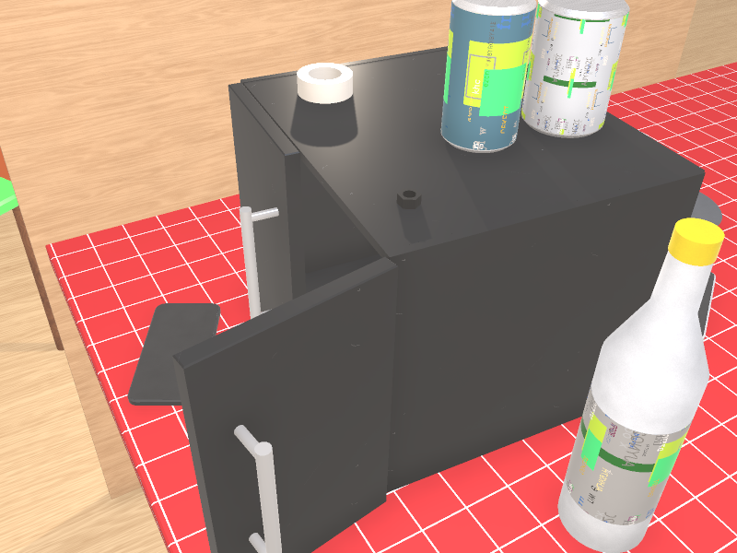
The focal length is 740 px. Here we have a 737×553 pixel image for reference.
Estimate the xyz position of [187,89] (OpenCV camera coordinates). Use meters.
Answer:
(-0.277, -0.286, 1.137)

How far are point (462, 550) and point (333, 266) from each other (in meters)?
0.406

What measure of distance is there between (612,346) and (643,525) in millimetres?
179

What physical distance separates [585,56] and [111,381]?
0.557 meters

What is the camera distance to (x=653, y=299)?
1.661 ft

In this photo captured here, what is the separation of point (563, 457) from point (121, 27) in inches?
32.06

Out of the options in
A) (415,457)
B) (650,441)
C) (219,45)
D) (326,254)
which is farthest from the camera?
(219,45)

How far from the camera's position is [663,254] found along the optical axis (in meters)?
0.649

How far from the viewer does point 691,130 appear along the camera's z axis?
1.268 meters

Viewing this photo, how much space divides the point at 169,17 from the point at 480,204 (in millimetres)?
698

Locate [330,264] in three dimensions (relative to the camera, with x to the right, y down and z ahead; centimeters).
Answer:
(-4.8, -1.5, 92.3)

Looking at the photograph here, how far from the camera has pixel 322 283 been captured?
2.952 ft

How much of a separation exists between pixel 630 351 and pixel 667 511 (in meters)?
0.225

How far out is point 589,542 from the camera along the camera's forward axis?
0.626 meters

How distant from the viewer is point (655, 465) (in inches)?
21.93

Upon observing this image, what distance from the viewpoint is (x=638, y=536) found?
2.038ft

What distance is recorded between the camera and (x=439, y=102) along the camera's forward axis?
27.96 inches

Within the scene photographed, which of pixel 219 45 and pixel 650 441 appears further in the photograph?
pixel 219 45

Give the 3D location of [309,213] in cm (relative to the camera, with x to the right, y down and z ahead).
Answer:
(-6.9, -7.4, 86.5)

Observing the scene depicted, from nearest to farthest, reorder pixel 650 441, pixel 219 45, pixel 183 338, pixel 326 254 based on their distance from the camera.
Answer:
1. pixel 650 441
2. pixel 183 338
3. pixel 326 254
4. pixel 219 45

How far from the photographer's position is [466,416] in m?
0.657

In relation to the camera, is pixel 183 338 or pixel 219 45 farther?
pixel 219 45

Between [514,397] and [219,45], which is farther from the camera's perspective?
[219,45]
